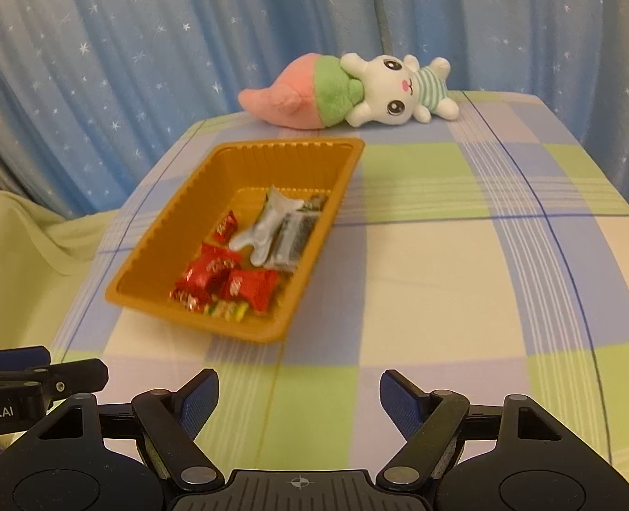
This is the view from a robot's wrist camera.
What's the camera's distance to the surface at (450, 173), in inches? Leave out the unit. 16.6
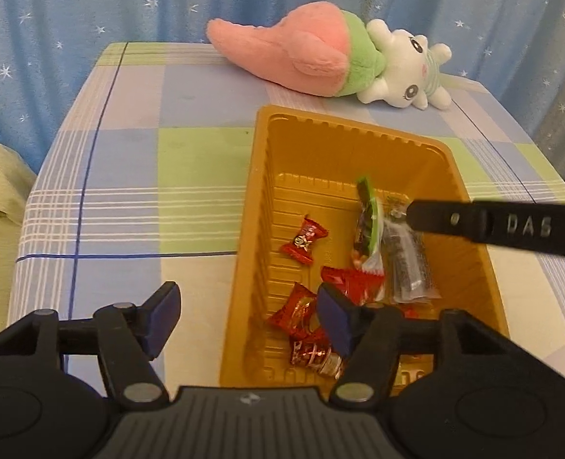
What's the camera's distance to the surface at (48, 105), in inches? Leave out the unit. 24.7
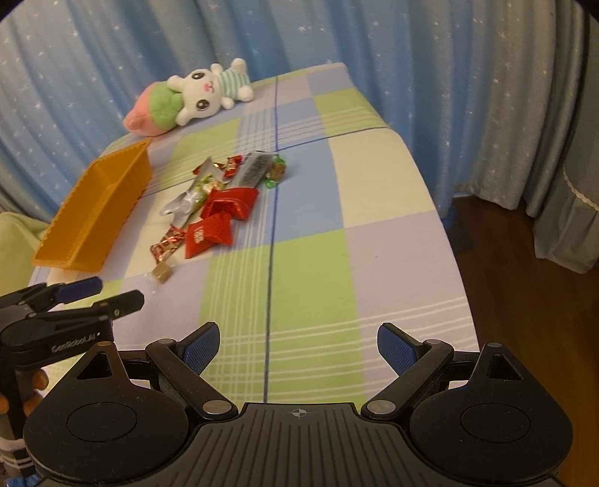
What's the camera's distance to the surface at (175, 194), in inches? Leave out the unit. 15.8
